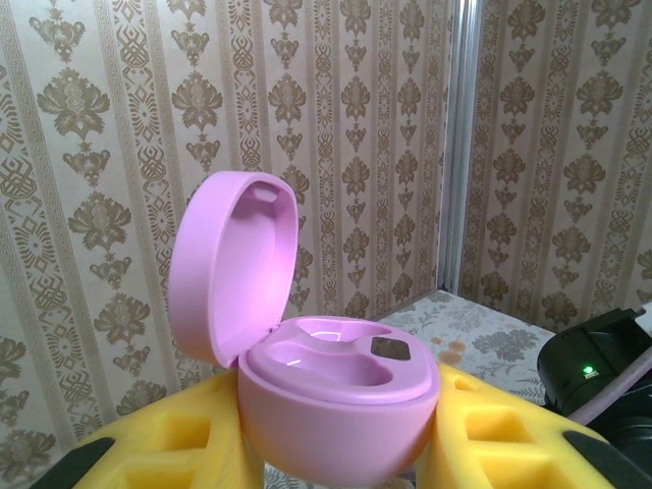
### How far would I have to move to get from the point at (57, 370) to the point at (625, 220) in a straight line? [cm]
88.8 centimeters.

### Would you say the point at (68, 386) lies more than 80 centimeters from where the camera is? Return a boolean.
False

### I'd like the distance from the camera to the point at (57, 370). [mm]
492 millimeters.

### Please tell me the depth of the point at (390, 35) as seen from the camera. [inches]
27.7 inches.

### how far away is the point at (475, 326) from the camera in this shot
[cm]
78.1 centimeters.

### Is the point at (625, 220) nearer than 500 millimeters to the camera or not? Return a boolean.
False

